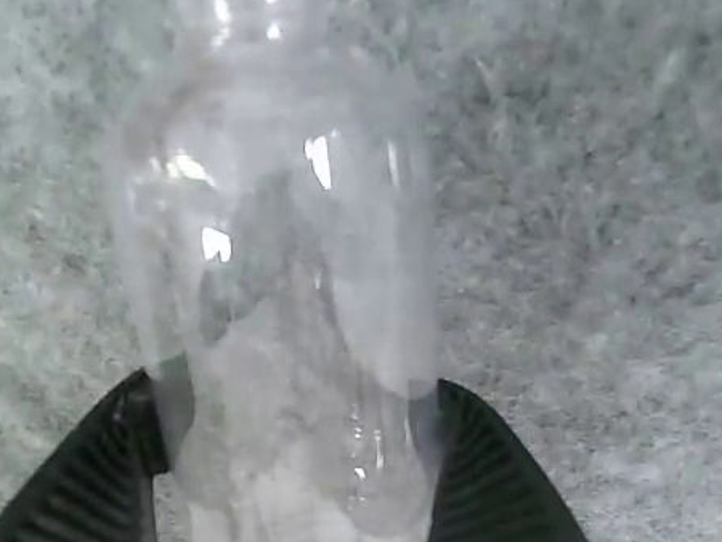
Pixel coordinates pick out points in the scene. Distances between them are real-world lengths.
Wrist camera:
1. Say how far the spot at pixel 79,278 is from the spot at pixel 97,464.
6.0 cm
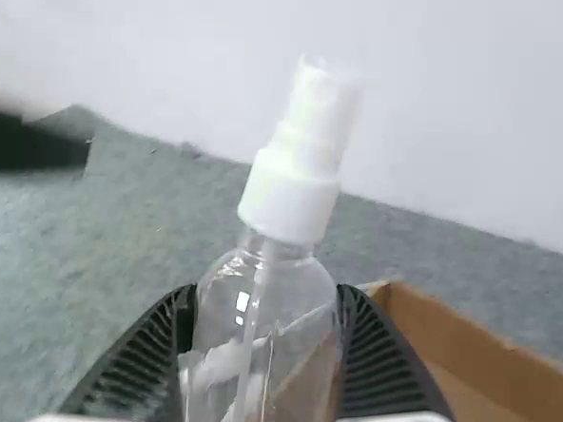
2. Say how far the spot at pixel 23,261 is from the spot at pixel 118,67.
31.4 cm
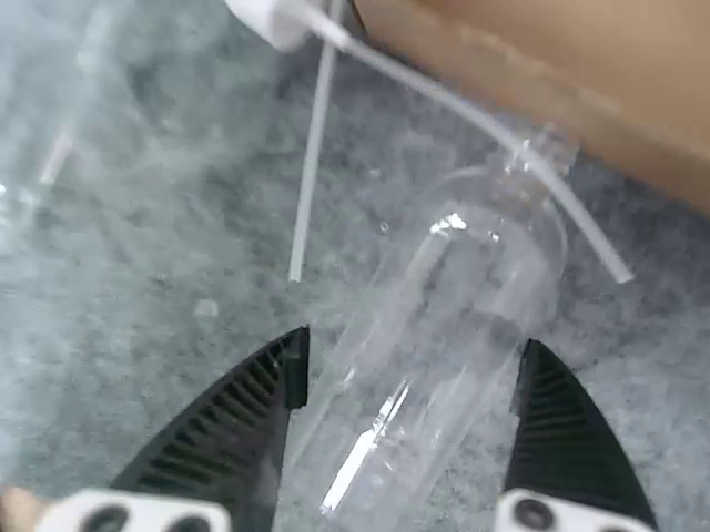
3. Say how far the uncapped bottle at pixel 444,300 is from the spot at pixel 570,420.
7.1 cm
